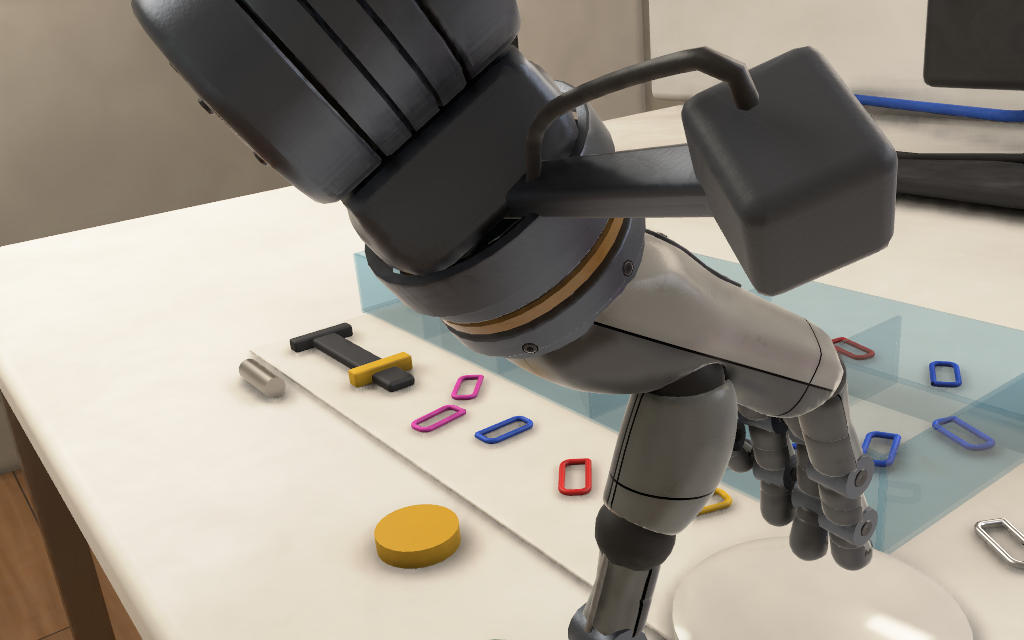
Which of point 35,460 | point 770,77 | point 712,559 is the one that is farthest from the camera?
point 35,460

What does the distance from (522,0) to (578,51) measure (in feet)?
0.879

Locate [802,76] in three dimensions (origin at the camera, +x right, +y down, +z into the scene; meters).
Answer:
(0.041, -0.034, 0.130)

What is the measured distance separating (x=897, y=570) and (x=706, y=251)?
0.543m

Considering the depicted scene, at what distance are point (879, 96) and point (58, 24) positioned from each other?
1.739 m

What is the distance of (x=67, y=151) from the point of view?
84.99 inches

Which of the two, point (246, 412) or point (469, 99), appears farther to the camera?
point (246, 412)

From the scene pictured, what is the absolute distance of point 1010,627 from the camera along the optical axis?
1.261ft

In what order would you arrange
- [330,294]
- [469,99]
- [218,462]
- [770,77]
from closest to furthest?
1. [770,77]
2. [469,99]
3. [218,462]
4. [330,294]

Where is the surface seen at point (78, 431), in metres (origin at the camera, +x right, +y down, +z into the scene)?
(-0.304, 0.078, 0.654)

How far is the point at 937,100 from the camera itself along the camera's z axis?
1.464 meters

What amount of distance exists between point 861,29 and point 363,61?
155.3cm

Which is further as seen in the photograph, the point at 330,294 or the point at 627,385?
the point at 330,294

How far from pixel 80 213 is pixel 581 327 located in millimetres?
2252

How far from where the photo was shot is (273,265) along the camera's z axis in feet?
3.334

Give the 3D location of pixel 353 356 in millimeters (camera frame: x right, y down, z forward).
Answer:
(-121, 28, 712)

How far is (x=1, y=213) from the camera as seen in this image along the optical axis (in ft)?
6.917

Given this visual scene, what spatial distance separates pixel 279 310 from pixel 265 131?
2.357 ft

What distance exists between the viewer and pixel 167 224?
4.119 ft

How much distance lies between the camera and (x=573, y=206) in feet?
0.598

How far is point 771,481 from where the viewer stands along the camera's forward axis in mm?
352

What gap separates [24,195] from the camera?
83.75 inches
